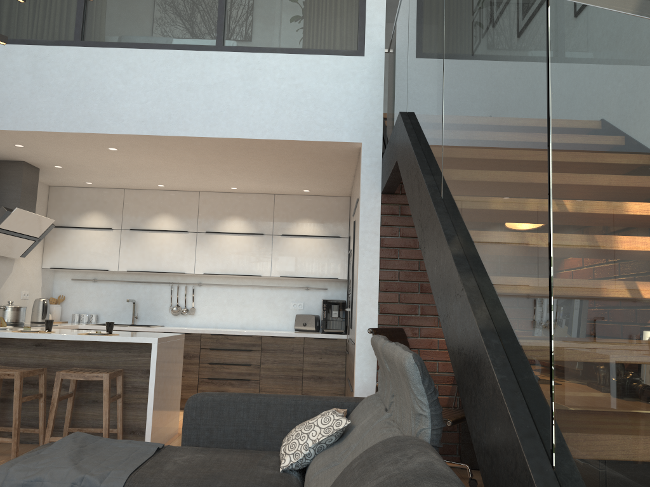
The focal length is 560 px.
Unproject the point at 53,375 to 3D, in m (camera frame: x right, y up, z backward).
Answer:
(-2.11, -1.02, -4.37)

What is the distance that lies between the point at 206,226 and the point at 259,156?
1.78m

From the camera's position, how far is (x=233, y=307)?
6592mm

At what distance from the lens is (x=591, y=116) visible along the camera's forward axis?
0.93 meters

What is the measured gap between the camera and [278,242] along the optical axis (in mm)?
6361

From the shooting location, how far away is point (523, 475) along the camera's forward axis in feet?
3.50

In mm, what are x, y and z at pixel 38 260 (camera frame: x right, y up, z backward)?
(-3187, -194, -6260)

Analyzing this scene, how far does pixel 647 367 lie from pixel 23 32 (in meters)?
5.08

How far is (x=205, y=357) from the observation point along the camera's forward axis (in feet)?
19.5

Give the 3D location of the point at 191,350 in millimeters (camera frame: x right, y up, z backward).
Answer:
(-1414, -1132, -5958)

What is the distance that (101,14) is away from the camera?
453 centimetres

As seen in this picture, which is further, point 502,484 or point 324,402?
point 324,402

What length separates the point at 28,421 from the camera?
4328 mm

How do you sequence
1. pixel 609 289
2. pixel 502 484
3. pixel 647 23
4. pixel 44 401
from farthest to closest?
pixel 44 401 → pixel 502 484 → pixel 609 289 → pixel 647 23

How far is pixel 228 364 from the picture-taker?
593cm

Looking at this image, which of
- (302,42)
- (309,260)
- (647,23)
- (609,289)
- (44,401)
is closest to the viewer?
(647,23)

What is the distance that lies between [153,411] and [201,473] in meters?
1.98

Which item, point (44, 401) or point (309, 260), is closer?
point (44, 401)

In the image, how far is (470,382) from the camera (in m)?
1.48

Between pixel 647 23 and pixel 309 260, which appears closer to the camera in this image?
pixel 647 23

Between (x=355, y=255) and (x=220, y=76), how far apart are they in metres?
1.80

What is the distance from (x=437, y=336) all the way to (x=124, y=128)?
113 inches

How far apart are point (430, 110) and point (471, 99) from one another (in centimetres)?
76
